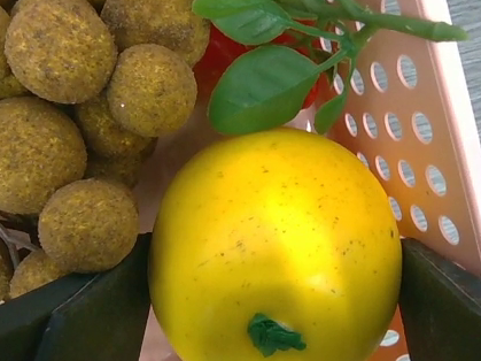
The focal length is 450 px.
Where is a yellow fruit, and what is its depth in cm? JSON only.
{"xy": [276, 236], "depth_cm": 10.7}
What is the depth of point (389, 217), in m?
0.124
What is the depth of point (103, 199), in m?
0.104
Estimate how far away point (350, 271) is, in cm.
11.0
